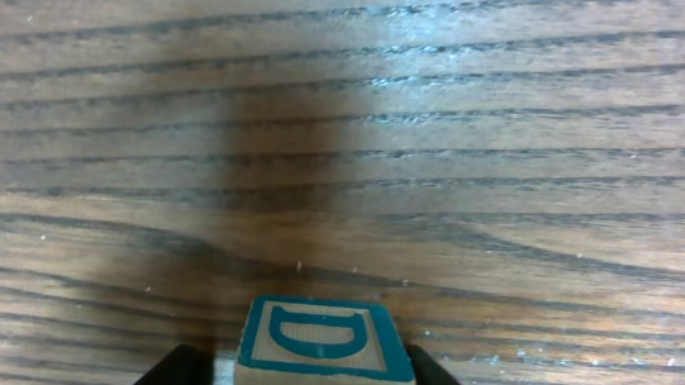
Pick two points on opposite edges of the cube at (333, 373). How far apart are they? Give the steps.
Real size: about 3.0 cm
Edge pixels: (234, 373), (412, 373)
Apparent size = 412 - 234 = 178 px
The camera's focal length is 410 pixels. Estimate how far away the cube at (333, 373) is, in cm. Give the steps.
Depth = focal length * real size / apparent size = 410 * 3.0 / 178 = 6.9 cm
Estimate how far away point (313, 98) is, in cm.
8.3
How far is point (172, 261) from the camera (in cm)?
9.2
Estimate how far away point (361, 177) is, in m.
0.09
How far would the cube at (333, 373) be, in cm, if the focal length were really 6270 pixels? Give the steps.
Depth = focal length * real size / apparent size = 6270 * 3.0 / 178 = 105.7 cm
